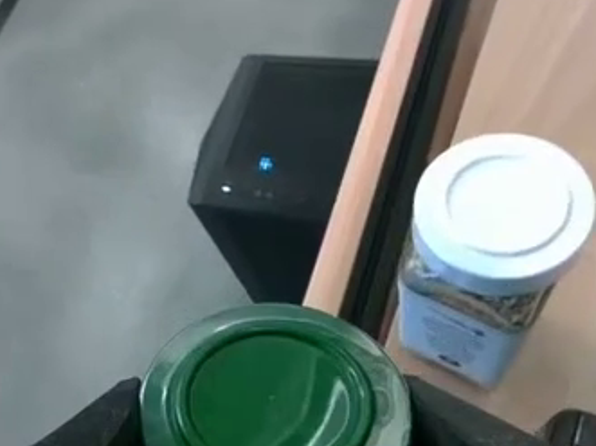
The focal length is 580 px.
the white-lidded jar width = 39 millimetres
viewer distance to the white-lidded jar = 151 millimetres
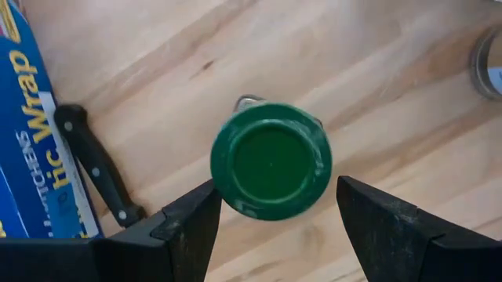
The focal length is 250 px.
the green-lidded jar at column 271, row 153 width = 42 millimetres
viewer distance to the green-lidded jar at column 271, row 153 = 88 millimetres
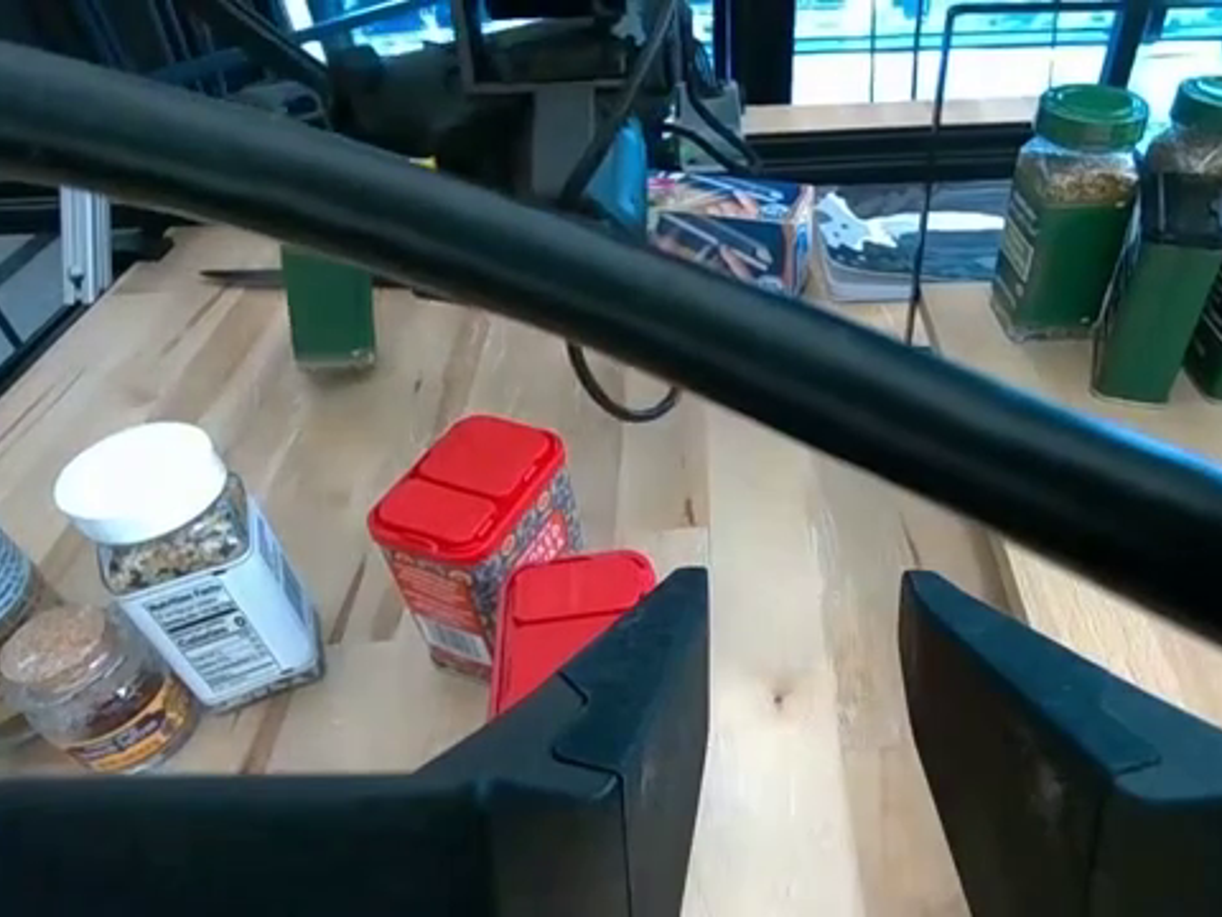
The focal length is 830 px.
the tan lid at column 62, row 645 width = 34 millimetres
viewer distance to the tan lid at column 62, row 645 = 267 millimetres
